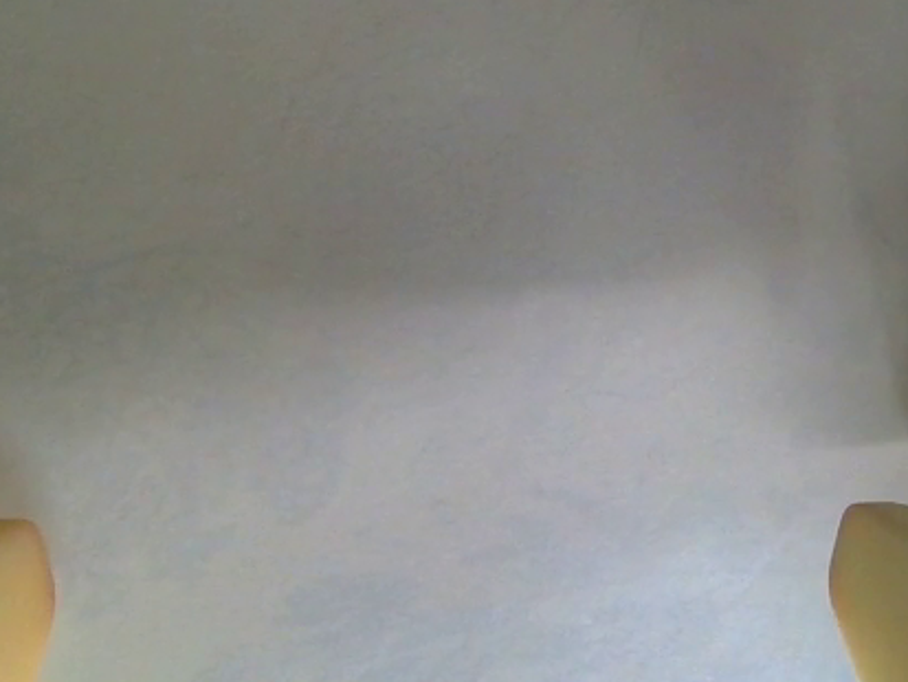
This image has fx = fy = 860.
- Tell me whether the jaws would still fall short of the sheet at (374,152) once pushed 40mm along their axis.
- no
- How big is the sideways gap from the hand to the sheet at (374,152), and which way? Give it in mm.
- 8mm left
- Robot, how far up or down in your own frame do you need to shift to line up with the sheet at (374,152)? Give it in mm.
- 37mm up
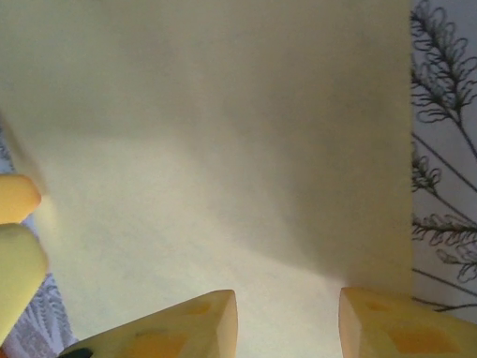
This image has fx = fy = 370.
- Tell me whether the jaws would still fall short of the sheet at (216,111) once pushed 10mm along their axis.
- yes
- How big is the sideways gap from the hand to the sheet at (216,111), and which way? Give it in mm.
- 19mm left
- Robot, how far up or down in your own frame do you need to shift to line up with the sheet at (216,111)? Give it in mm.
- 44mm up
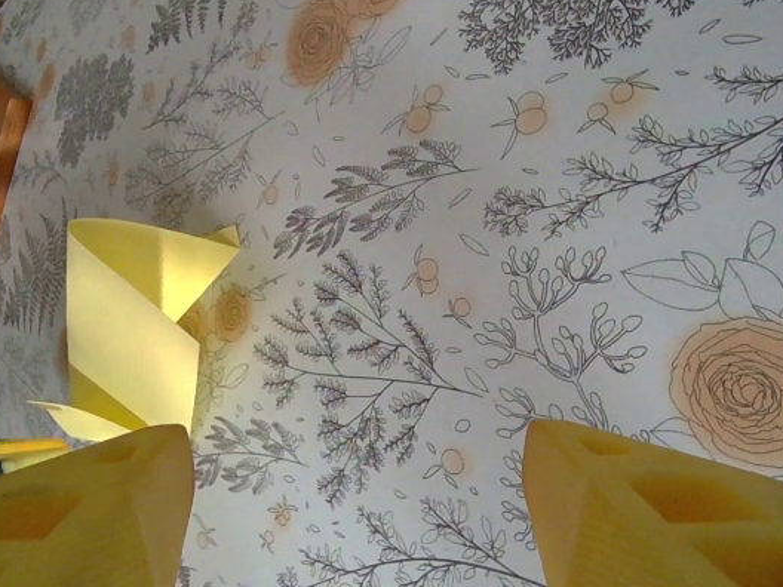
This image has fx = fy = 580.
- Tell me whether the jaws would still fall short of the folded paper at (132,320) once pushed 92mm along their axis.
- yes
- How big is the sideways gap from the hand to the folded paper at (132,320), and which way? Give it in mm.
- 100mm left
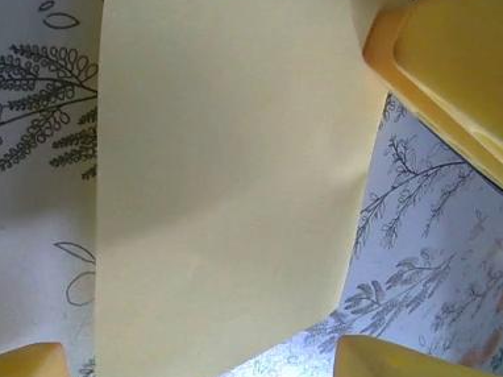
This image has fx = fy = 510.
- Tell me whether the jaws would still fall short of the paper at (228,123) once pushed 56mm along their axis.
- no
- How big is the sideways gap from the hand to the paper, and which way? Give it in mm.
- 6mm right
